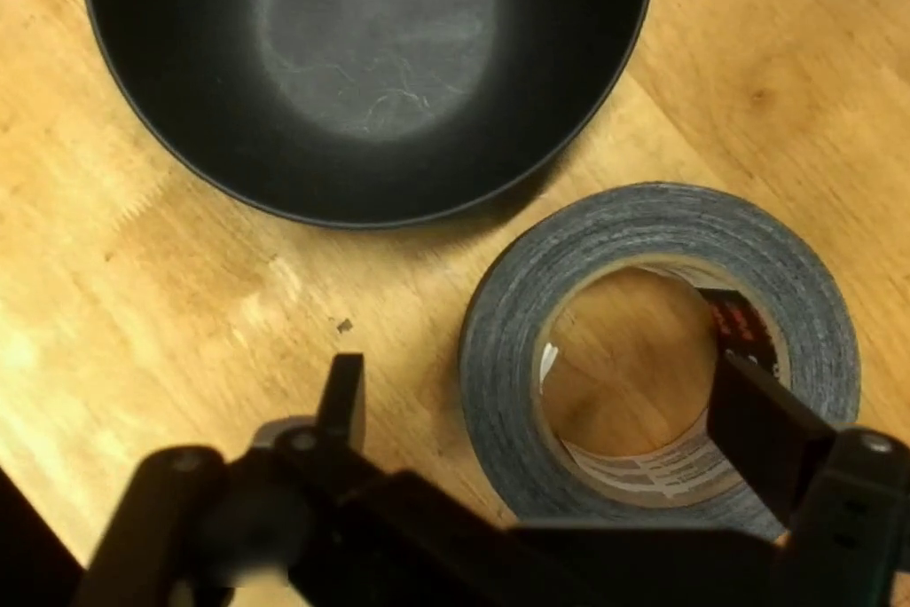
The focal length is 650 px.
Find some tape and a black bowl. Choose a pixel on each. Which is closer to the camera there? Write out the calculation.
Tape: at (678, 231), depth ≈ 20.8 cm
Black bowl: at (364, 93), depth ≈ 25.6 cm
Depths: 20.8 < 25.6
Answer: tape
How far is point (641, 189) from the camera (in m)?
0.209
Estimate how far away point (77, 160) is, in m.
0.268
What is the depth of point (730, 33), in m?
0.252
